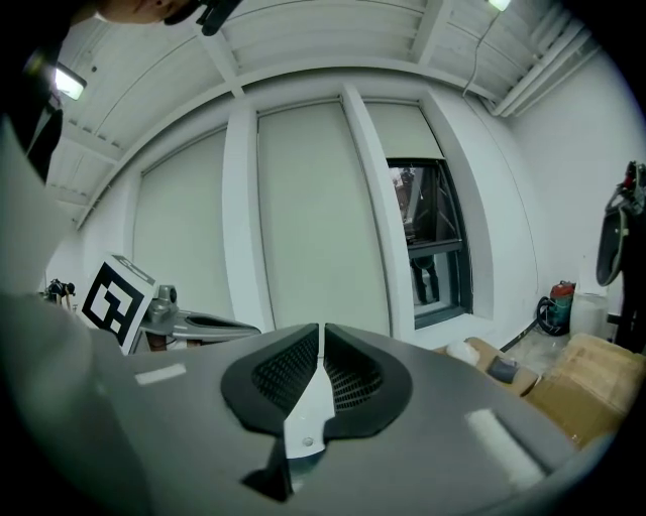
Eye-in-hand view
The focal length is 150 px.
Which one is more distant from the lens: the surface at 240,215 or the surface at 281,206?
The surface at 281,206

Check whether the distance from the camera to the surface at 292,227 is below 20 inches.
No

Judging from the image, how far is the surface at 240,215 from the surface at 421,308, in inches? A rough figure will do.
69 inches

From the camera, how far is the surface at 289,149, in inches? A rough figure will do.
42 inches

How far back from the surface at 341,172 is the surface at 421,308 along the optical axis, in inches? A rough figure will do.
10 inches

